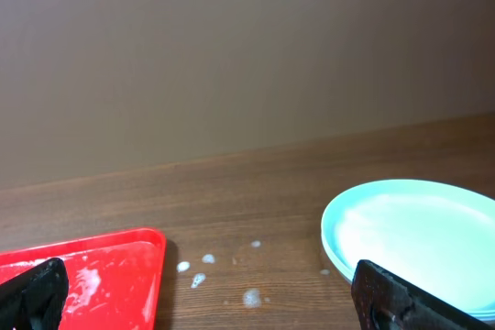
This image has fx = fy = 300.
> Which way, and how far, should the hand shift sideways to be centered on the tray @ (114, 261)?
12.8 centimetres to the left, more or less.
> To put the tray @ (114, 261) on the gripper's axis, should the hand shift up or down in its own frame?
Go down.
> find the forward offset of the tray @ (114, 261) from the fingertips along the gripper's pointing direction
23.0 centimetres ahead.
